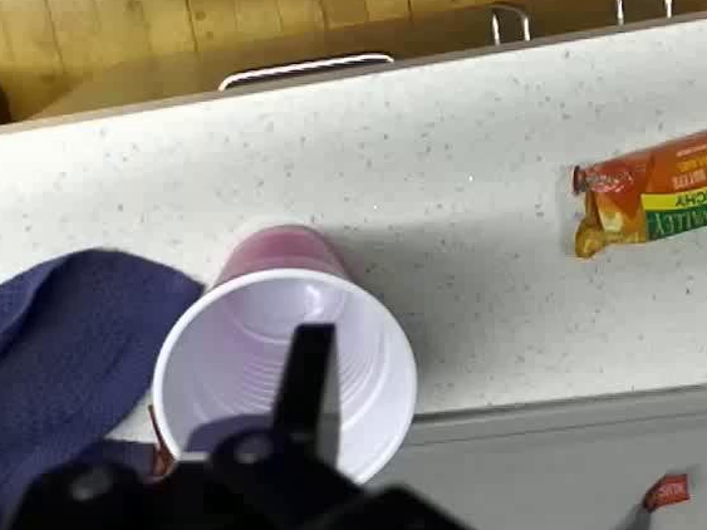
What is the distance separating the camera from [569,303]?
1.489 ft

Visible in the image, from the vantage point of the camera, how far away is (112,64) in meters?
1.25

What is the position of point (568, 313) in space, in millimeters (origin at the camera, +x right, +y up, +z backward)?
(108, -24, -456)

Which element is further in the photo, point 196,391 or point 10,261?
point 10,261

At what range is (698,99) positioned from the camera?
0.43 meters

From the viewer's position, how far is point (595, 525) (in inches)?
19.33

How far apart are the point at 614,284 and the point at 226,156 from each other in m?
0.20

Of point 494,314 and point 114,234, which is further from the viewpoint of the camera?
point 494,314

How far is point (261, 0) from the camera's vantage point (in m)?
1.24

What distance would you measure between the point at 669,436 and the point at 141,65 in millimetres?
927

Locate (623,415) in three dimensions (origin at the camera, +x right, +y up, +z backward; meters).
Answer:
(0.138, -0.077, -0.460)

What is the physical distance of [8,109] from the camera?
125.9cm

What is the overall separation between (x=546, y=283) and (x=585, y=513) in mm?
134

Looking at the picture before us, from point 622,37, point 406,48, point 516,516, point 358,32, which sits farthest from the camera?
point 358,32

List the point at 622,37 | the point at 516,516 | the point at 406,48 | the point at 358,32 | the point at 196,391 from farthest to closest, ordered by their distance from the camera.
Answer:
the point at 358,32 > the point at 406,48 > the point at 516,516 > the point at 622,37 > the point at 196,391

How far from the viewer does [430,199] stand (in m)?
0.43

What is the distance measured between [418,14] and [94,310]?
0.93m

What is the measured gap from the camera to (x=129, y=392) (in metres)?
0.44

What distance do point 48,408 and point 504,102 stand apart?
255 millimetres

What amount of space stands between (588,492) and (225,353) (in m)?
0.22

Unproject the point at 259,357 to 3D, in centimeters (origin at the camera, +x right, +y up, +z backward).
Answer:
(-4.2, -4.1, -41.4)

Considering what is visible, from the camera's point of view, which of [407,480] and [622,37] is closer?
[622,37]

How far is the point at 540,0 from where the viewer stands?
1156mm
